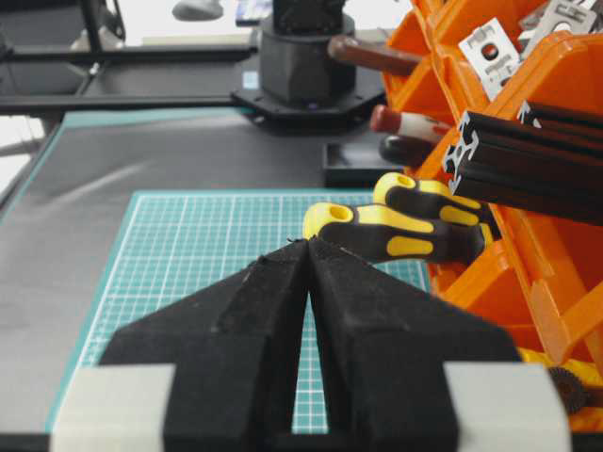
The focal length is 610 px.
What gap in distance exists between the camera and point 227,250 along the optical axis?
0.539 metres

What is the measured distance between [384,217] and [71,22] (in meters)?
1.617

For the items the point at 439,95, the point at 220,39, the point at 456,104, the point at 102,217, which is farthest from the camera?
the point at 220,39

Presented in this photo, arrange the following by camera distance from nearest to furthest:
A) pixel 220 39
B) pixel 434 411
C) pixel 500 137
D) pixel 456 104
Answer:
1. pixel 434 411
2. pixel 500 137
3. pixel 456 104
4. pixel 220 39

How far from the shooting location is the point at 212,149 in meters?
0.671

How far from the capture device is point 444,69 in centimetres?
28.5

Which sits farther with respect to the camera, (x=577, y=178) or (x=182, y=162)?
(x=182, y=162)

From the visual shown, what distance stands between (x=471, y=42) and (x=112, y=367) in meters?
0.252

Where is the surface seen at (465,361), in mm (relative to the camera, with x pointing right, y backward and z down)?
(19, -71, 15)

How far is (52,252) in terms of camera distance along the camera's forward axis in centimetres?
54.2

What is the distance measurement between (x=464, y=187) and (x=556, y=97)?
56 mm

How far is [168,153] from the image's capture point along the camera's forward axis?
665 mm

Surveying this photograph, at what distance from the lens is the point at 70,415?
0.212 feet

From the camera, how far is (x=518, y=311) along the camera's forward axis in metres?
0.263

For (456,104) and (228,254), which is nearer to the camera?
(456,104)

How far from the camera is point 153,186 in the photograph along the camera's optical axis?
61.7cm

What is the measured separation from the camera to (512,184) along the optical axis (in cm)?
17.6

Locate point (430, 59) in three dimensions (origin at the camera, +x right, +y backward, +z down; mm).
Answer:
(89, -411, -118)

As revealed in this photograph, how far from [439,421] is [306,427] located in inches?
13.76

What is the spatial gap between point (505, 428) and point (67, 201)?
594 millimetres

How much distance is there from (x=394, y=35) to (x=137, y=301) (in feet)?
1.008

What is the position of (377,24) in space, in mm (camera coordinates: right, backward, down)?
(142, -1092, -374)

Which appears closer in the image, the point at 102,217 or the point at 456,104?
the point at 456,104
